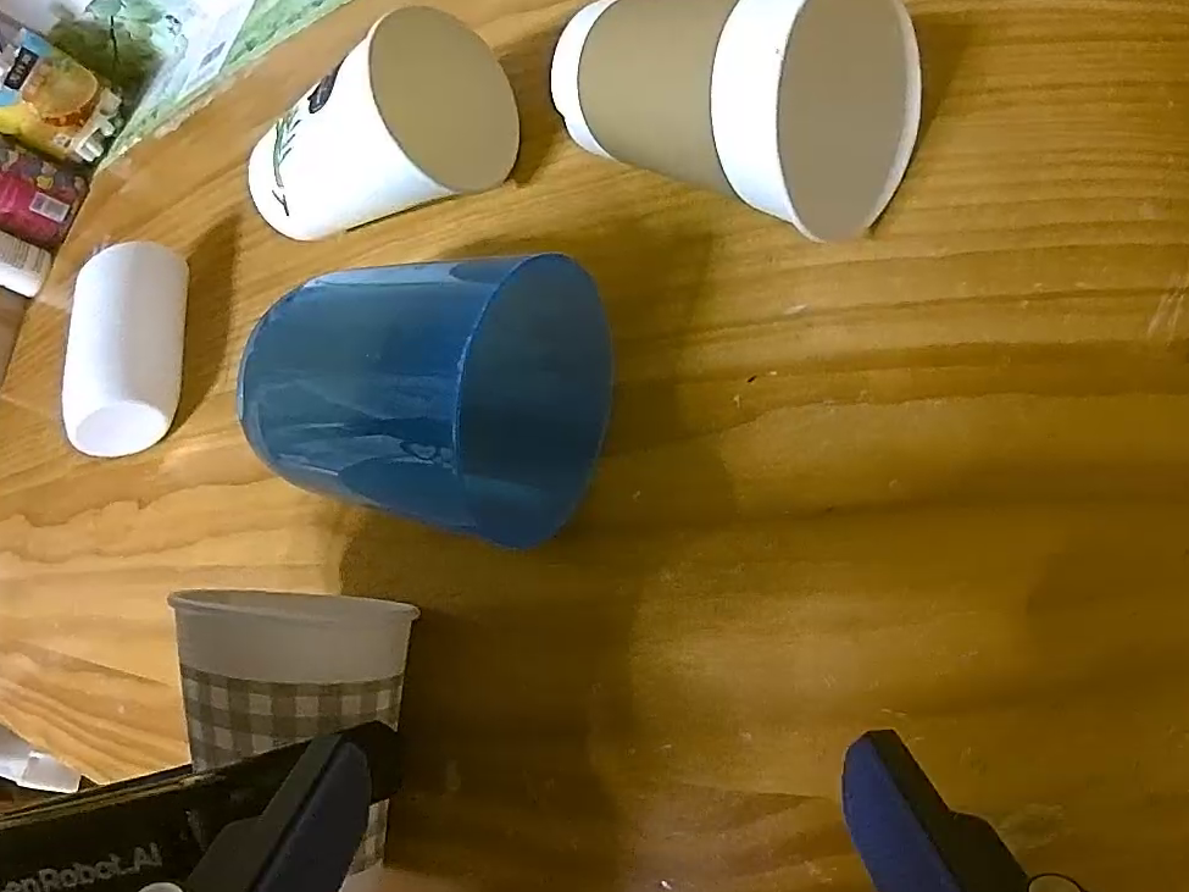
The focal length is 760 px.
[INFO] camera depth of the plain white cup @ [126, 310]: 27.9 centimeters
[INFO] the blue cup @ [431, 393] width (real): 6.3 centimeters
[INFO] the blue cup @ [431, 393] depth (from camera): 15.6 centimeters
